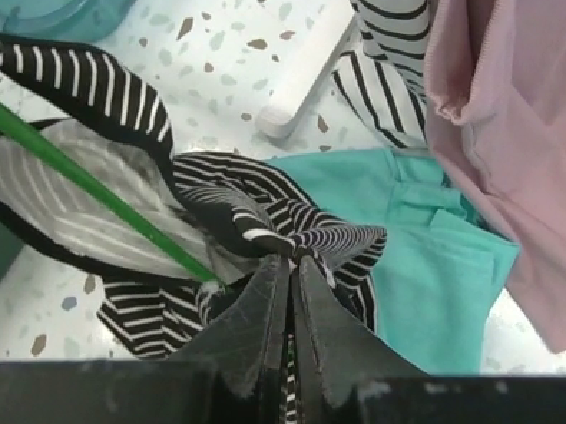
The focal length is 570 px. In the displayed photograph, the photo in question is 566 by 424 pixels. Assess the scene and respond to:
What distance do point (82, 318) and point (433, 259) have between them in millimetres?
312

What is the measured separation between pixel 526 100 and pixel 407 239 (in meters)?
0.131

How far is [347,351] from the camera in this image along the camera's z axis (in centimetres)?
8.2

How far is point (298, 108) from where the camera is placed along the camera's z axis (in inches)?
19.17

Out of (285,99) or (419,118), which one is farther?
(285,99)

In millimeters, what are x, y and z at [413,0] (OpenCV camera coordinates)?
(55, -90, 235)

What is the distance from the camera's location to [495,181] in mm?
401

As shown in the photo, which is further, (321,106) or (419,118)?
(321,106)

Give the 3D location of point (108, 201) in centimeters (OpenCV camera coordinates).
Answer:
(-7.0, -0.4, 22.6)

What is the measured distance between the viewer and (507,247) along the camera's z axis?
0.400 metres

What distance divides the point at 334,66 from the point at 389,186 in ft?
0.414

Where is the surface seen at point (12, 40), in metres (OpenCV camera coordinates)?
(-0.110, -0.070, 0.228)

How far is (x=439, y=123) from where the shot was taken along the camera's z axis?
33.5 cm

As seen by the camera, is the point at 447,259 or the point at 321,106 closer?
the point at 447,259

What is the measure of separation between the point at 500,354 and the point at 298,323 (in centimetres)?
38.0

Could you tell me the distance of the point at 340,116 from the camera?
496 millimetres

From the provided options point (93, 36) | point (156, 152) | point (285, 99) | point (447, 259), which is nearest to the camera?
point (156, 152)

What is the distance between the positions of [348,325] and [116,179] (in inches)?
6.55

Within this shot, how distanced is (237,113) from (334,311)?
43.5cm

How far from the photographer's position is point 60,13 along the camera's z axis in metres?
0.483

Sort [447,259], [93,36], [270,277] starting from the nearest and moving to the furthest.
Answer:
[270,277], [447,259], [93,36]

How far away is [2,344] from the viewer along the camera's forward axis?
52.3cm

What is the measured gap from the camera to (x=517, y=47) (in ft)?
1.118
